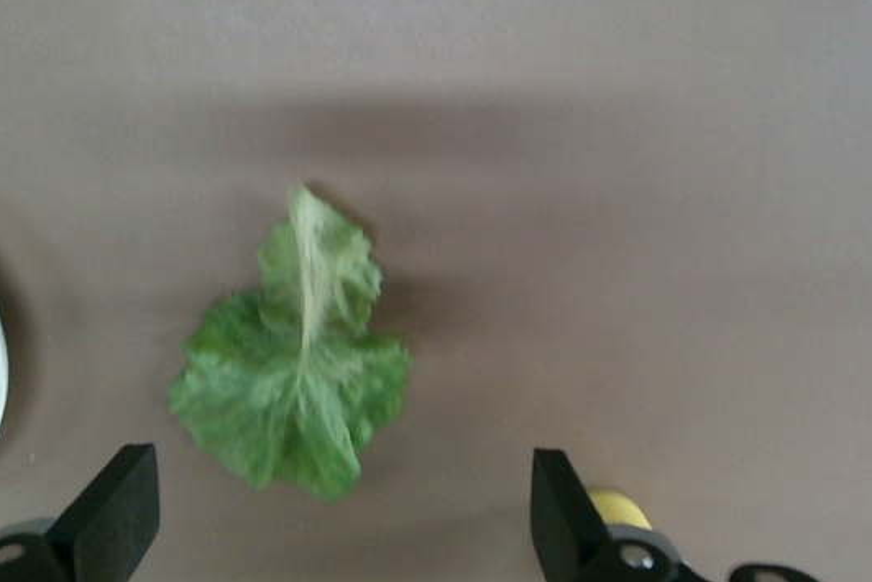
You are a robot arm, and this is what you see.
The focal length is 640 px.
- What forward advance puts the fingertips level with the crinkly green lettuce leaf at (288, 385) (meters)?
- Moving straight along its axis, the tool tip reaches the level of the crinkly green lettuce leaf at (288, 385) after 0.159m.
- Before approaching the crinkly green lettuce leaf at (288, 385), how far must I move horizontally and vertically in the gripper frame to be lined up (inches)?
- To line the gripper up with the crinkly green lettuce leaf at (288, 385) in its own frame, it should move 1.6in to the left and 1.5in down.
